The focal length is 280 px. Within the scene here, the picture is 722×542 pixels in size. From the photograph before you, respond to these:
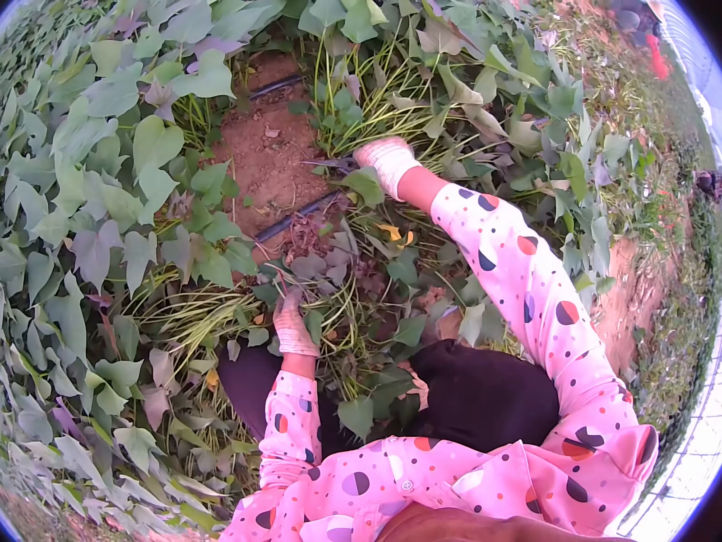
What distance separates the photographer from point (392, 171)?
39.2 centimetres

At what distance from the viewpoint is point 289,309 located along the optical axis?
0.43 m

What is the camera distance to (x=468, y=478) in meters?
0.15

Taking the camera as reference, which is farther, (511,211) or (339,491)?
(511,211)

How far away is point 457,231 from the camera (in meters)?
0.35

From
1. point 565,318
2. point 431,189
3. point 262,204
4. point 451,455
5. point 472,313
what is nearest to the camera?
point 451,455

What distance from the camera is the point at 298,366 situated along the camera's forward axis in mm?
420

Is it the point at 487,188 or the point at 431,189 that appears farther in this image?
the point at 487,188

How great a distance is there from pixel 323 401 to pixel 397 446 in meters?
0.27

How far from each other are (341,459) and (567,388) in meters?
0.26

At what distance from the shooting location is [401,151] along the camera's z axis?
0.39 m

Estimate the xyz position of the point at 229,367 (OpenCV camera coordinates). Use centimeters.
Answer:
(-23.6, 17.6, 44.3)

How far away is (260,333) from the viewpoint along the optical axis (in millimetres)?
480

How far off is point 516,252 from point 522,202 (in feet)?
0.96

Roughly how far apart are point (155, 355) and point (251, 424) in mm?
213

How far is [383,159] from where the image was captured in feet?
1.29

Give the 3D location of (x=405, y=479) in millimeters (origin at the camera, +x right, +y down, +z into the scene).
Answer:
(46, 200, 209)

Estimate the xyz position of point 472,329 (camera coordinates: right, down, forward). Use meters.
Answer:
(0.200, 0.104, 0.462)

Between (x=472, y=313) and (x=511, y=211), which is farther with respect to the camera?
(x=472, y=313)

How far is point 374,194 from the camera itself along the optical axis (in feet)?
1.35

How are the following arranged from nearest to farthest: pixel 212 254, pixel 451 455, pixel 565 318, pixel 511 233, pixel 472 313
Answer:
pixel 451 455
pixel 565 318
pixel 511 233
pixel 212 254
pixel 472 313

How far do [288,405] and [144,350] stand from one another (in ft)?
0.85

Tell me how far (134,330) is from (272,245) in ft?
1.05
